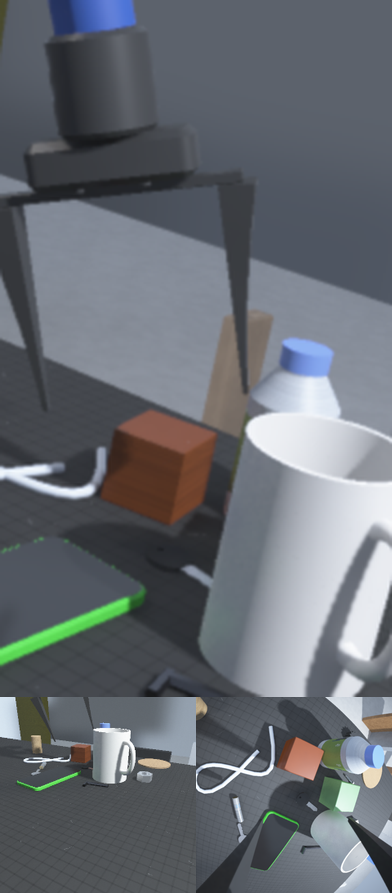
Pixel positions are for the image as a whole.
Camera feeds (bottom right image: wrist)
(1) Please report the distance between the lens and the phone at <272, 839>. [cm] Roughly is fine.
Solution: 23 cm
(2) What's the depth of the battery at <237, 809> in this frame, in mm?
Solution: 184 mm
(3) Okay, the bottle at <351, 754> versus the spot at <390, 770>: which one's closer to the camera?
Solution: the bottle at <351, 754>
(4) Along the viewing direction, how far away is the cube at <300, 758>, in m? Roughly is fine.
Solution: 0.16 m
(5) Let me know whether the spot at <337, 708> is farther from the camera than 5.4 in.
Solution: yes
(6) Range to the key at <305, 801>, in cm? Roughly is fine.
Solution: 23 cm
